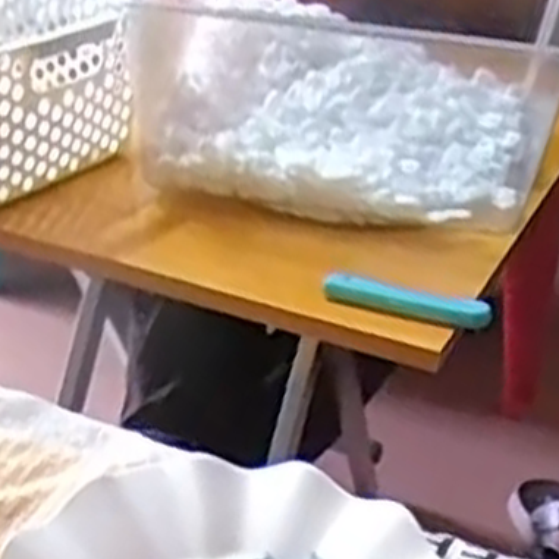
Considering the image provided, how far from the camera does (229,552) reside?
1.601 feet

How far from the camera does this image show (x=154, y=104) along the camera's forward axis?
820mm

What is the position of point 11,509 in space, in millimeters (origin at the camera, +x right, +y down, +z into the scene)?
(-118, 101, 502)

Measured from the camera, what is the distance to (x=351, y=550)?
1.573 ft

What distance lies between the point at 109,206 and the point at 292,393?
313 millimetres

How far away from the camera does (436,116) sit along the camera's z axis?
2.948ft

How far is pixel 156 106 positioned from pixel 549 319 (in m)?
0.765

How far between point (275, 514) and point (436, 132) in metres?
0.455

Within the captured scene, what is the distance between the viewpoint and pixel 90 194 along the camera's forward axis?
2.836 ft

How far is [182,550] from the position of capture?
48.6 cm

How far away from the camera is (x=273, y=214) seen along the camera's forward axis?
0.804m

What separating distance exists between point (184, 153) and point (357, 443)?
1.945ft

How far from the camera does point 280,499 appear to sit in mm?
502

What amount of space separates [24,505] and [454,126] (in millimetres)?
502

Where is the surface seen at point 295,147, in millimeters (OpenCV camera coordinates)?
(11, -91, 819)

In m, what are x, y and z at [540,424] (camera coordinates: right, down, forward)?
(0.331, 0.184, 1.465)

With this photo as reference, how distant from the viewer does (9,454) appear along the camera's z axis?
0.544 m

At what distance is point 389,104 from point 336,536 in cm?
48.6
